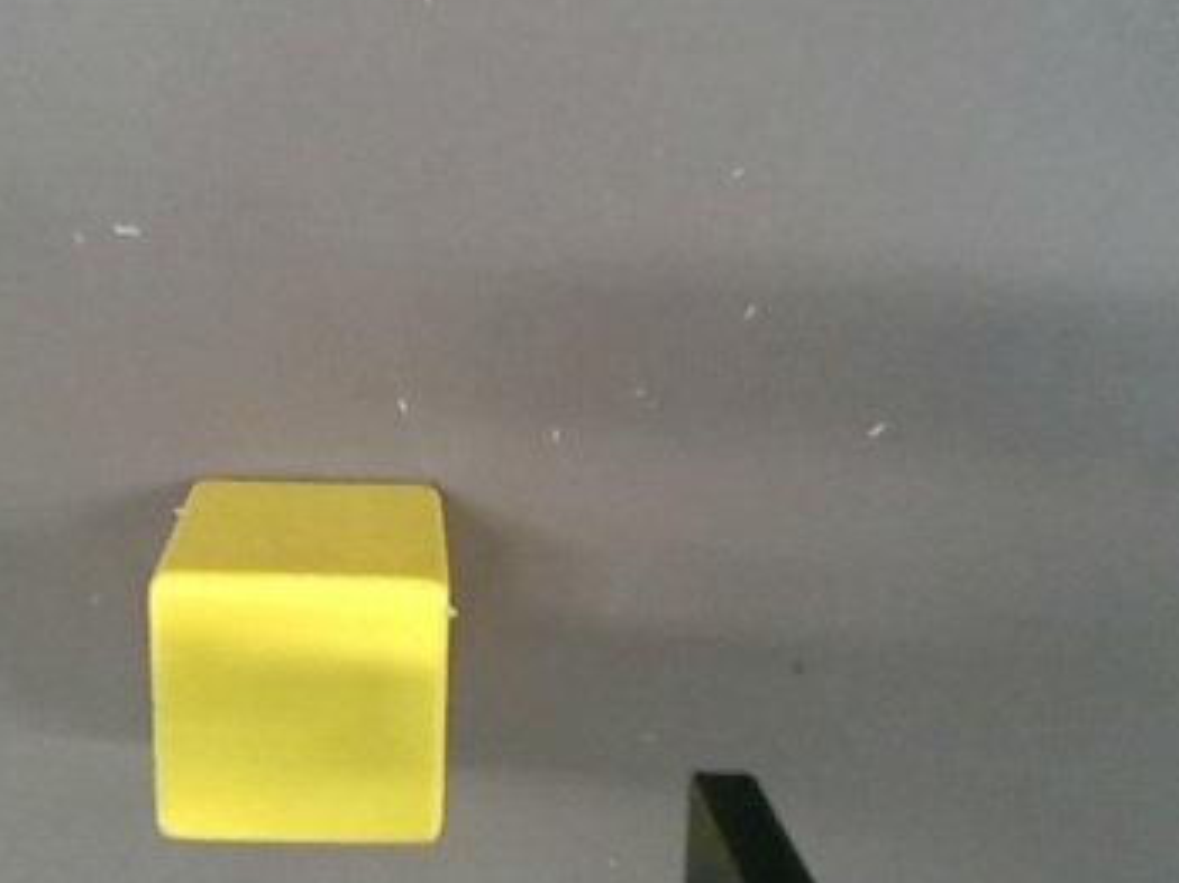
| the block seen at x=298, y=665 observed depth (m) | 0.217 |
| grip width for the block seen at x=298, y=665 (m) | 0.050 |
